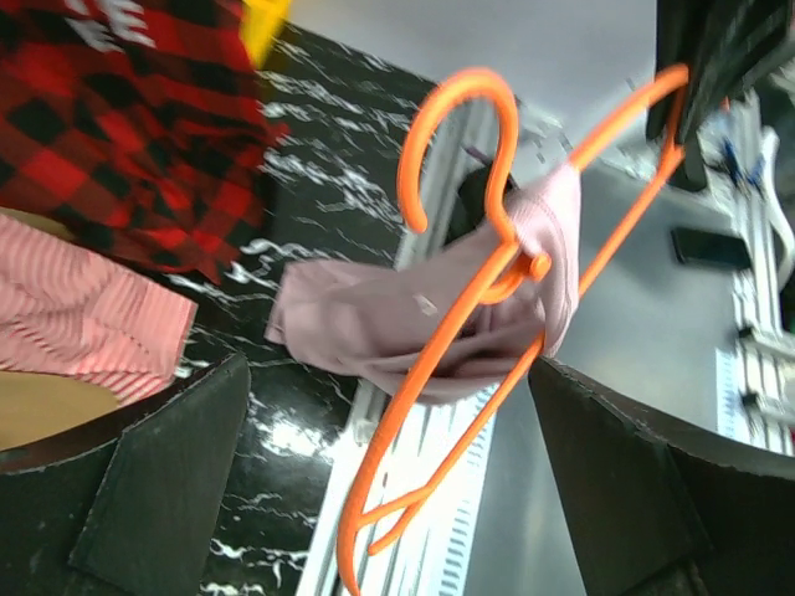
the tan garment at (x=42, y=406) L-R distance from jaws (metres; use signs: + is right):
-0.315
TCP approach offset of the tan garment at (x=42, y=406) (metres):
0.121
